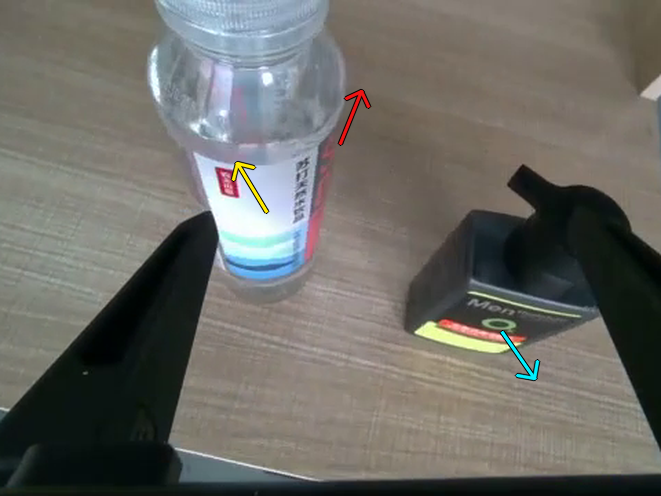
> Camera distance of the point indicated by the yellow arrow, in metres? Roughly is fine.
0.13 m
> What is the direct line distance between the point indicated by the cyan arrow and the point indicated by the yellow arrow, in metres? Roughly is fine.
0.23 m
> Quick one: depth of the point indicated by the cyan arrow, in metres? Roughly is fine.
0.27 m
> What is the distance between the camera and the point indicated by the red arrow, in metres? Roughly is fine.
0.33 m
